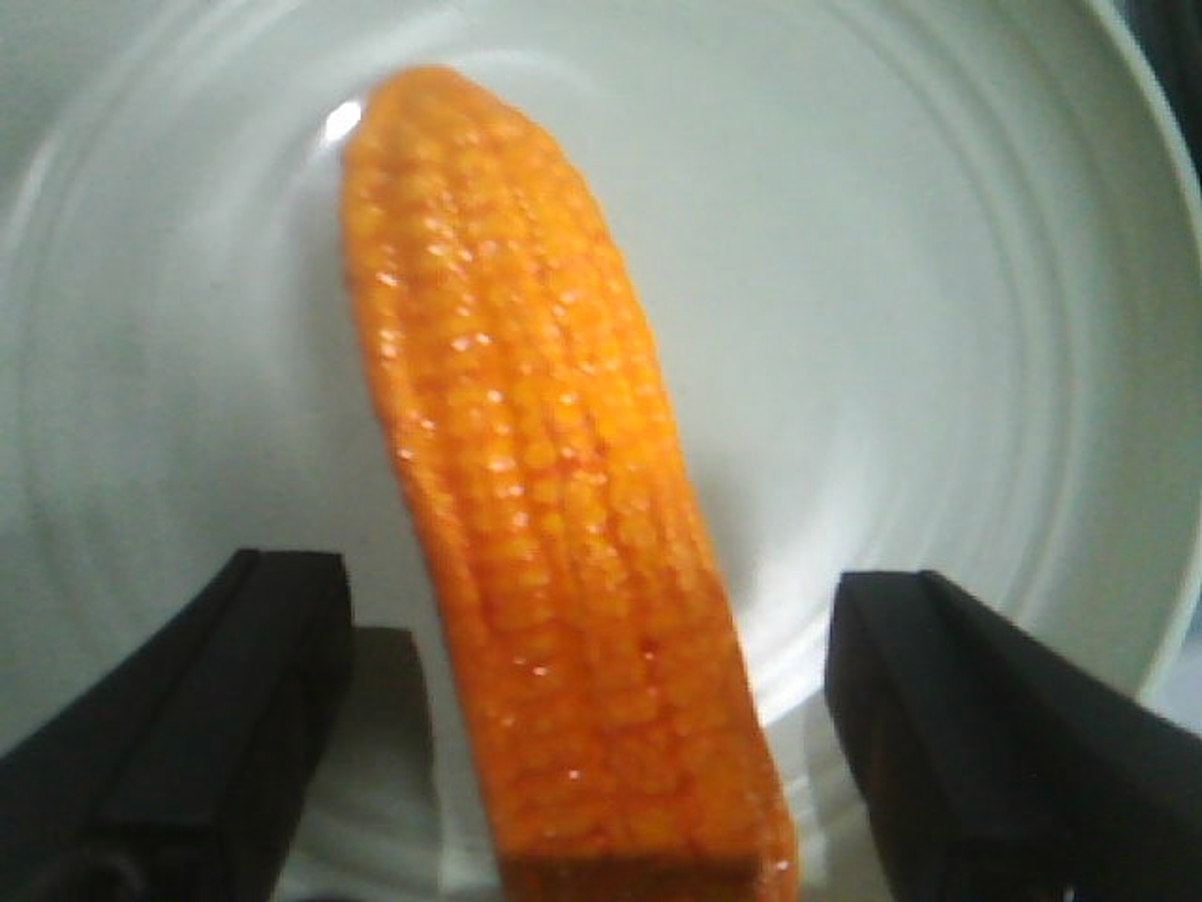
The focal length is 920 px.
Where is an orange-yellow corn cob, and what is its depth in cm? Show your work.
Position in the image: (628, 775)
Opposite edges: (419, 533), (682, 462)
Span in pixels = √((682 - 419)² + (533 - 462)²) = 272 px
Actual span ≈ 3.4 cm
Distance = focal length × actual span / span in pixels = 920 × 3.4 / 272 = 11.5 cm
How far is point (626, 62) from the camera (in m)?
0.155
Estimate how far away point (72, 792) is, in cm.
7.1
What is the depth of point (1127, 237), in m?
0.152
